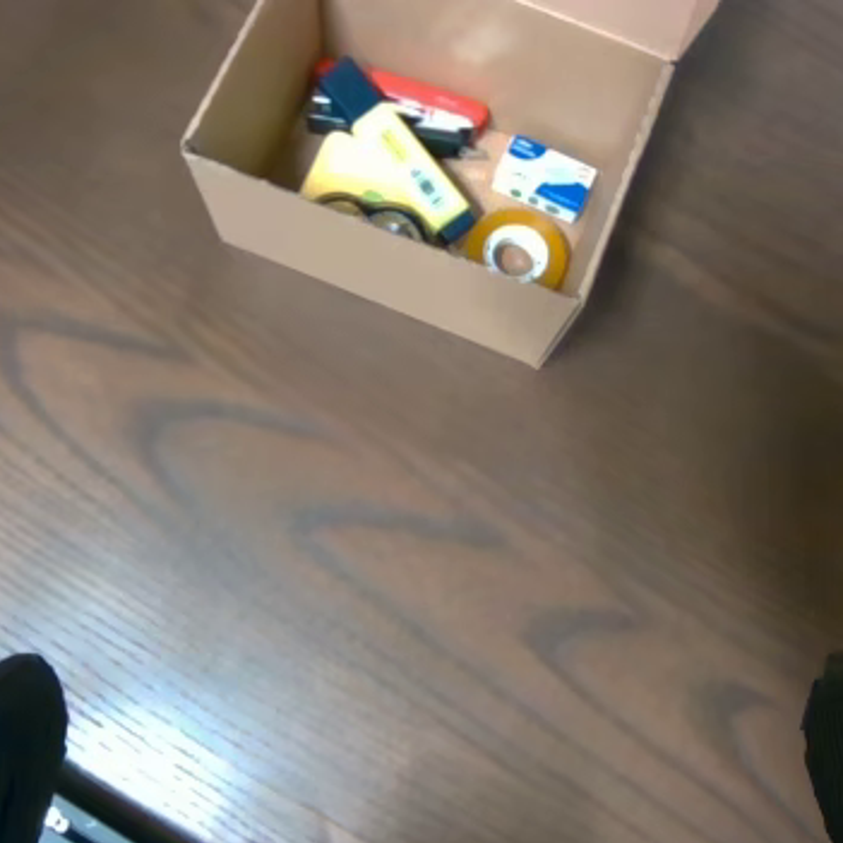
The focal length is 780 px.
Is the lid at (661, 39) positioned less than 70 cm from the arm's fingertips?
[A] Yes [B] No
A
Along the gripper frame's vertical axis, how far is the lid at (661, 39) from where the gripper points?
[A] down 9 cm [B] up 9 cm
B
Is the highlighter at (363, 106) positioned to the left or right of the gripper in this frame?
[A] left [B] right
A
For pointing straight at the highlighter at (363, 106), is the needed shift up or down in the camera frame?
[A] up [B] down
A
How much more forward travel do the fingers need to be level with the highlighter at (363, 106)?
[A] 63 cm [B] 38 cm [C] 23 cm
B
